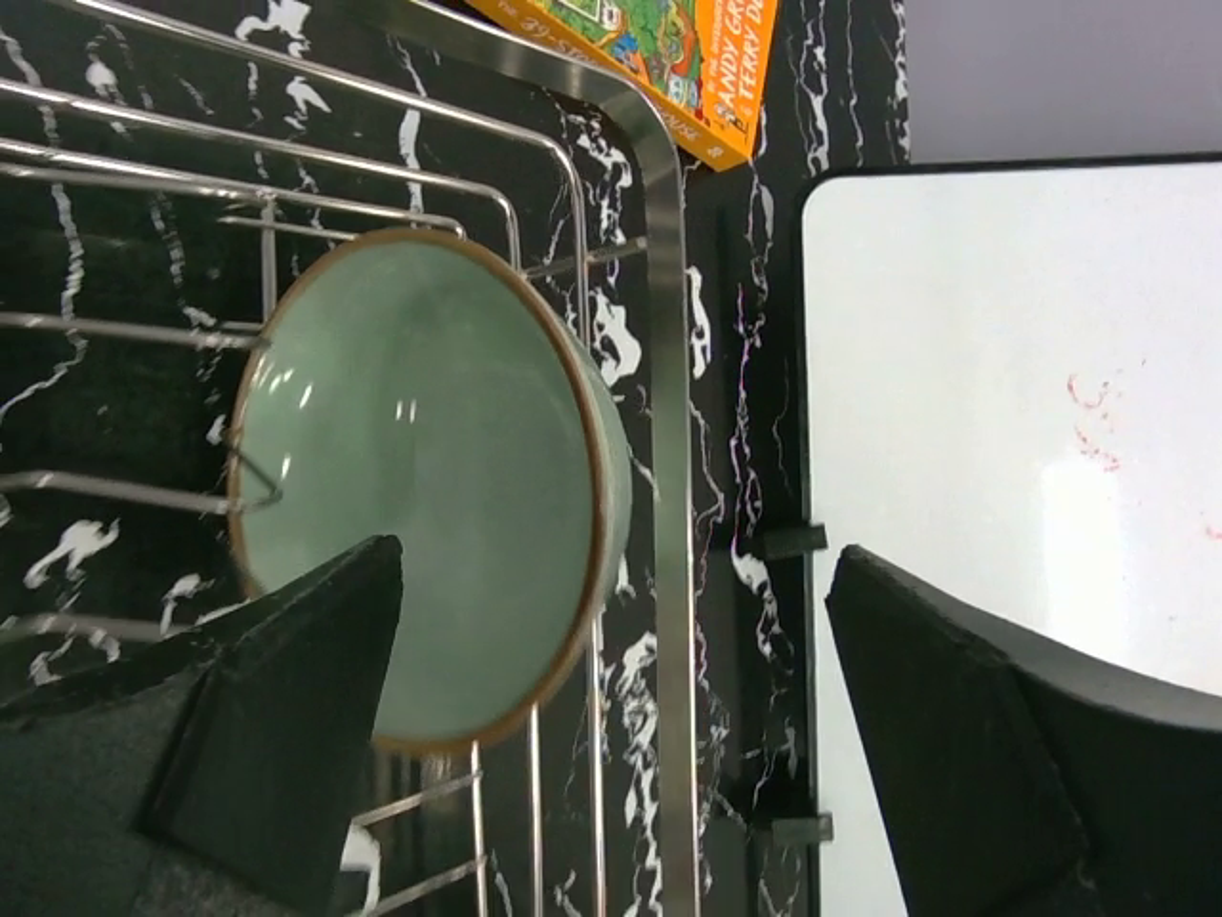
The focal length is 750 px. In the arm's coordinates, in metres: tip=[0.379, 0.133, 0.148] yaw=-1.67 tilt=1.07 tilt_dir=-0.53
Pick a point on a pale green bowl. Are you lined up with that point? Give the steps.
Pale green bowl: pixel (421, 488)
Spot straight below the gripper: (585, 561)
Gap right in the picture ≈ -0.013 m
Gap up in the picture ≈ 0.016 m
Picture right, in the arm's axes = (cos(yaw), sin(yaw)) = (cos(-1.67), sin(-1.67)) = (-0.099, -0.995)
Picture up, in the arm's axes = (-sin(yaw), cos(yaw)) = (0.995, -0.099)
Move = gap right × picture right + gap up × picture up = -0.013 × (-0.099, -0.995) + 0.016 × (0.995, -0.099) = (0.017, 0.011) m
Target = tip + move = (0.379, 0.133) + (0.017, 0.011) = (0.396, 0.144) m
Length of the move = √(0.017² + 0.011²) = 0.02025 m
Lined up (within 0.02 m)? 0.02025 ≥ 0.02, so no
